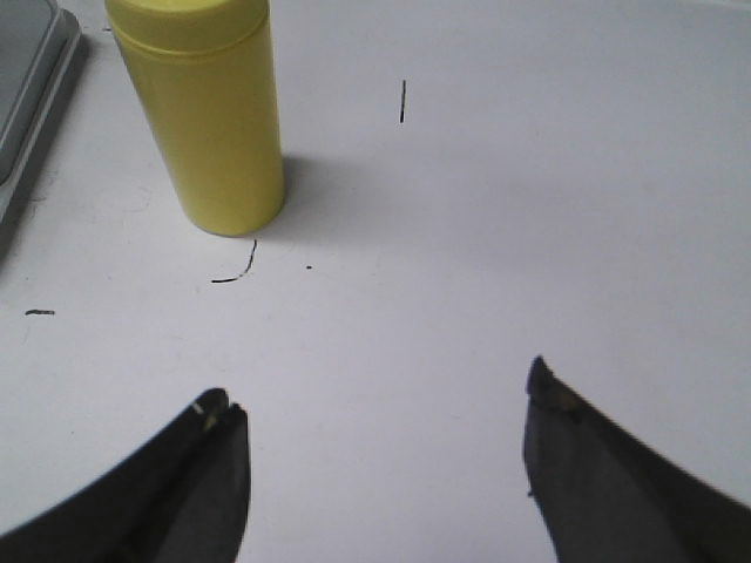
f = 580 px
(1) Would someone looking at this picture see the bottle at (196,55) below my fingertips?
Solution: No.
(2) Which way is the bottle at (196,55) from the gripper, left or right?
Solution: Going by the photo, left.
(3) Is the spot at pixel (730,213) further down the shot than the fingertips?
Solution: No.
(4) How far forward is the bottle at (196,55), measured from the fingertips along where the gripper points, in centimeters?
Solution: Roughly 13.6 cm ahead of the tips.
